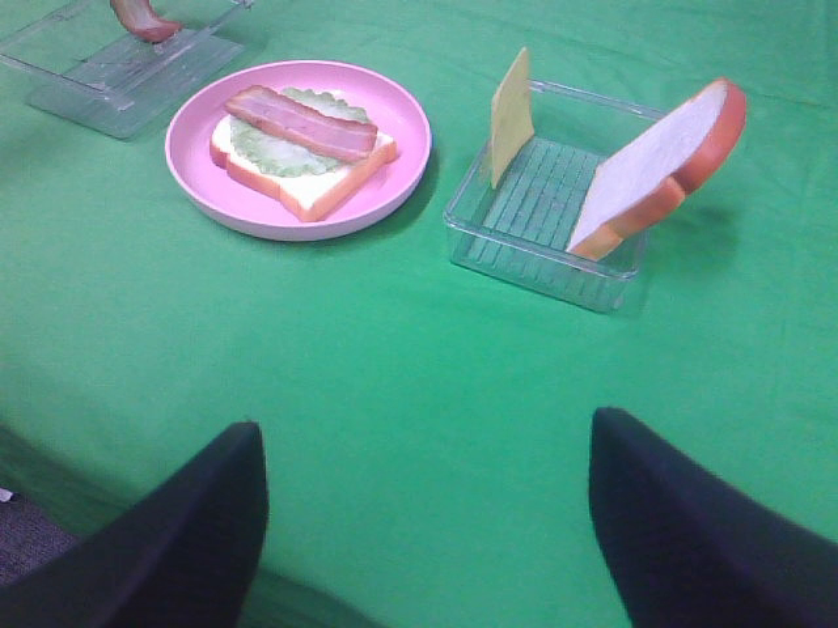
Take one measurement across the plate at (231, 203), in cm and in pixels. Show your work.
True span ≈ 20.1 cm
Edges: (165, 150), (430, 150)
Apparent span = 430 - 165 = 265 px
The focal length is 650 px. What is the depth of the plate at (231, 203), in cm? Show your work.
Distance from the camera = focal length · true span / apparent span = 650 · 20.1 / 265 = 49.3 cm
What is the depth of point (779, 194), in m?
0.55
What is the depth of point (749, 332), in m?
0.45
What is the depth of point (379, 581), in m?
0.33
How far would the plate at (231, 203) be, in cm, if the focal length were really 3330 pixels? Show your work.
Distance from the camera = focal length · true span / apparent span = 3330 · 20.1 / 265 = 252.6 cm
